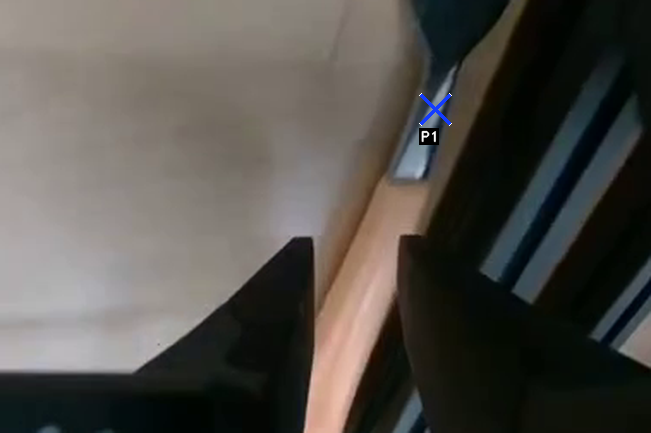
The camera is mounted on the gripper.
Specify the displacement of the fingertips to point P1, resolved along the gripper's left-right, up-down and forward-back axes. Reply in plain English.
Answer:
Go 0.6 inches right, 1.1 inches up and 0.3 inches forward.
